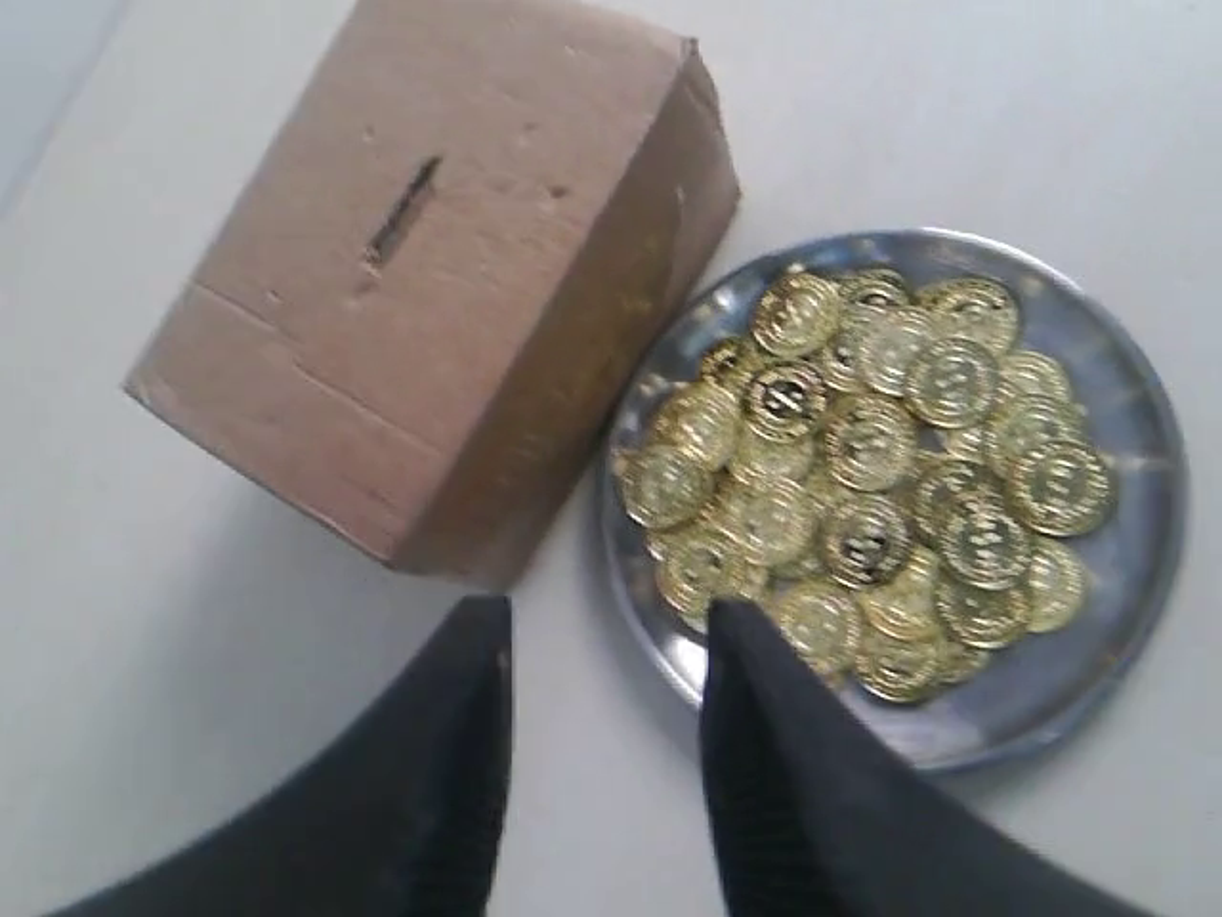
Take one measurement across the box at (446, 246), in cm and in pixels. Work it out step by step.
True size ≈ 15.4 cm
Edges: (276, 141), (635, 362)
Size in the image = sqrt((635 - 276)^2 + (362 - 141)^2) = 422 px
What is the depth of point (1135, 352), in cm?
32.8
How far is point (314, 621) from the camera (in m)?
0.408
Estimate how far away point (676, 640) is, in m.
0.355
